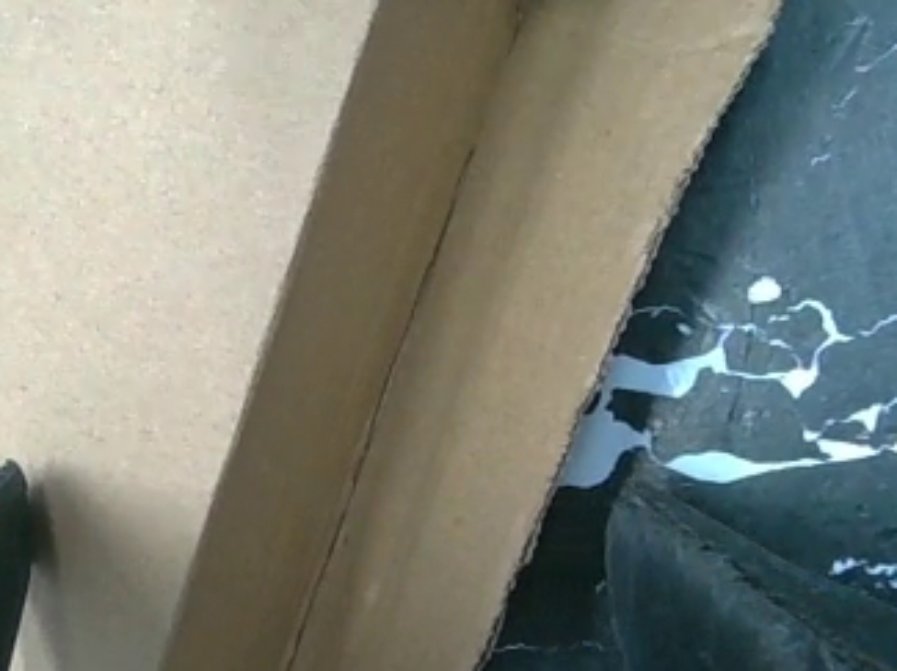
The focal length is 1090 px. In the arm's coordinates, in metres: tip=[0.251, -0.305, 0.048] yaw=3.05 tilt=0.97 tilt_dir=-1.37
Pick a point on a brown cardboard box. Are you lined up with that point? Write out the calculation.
Brown cardboard box: at (266, 89)
Spot straight below the gripper: (367, 498)
Gap right in the image ~ 0.000 m
Gap up in the image ~ 0.053 m
Image right, in the arm's axes = (cos(yaw), sin(yaw)) = (cos(3.05), sin(3.05)) = (-0.996, 0.091)
Image up, in the arm's axes = (-sin(yaw), cos(yaw)) = (-0.091, -0.996)
Move = gap right * image right + gap up * image up = 0.000 * (-0.996, 0.091) + 0.053 * (-0.091, -0.996) = (-0.005, -0.053) m
Goal = tip + move = (0.251, -0.305) + (-0.005, -0.053) = (0.246, -0.358) m
Distance to move = sqrt((-0.005)**2 + (-0.053)**2) = 0.053 m
Lined up (within 0.02 m)? 0.053 >= 0.02, so no
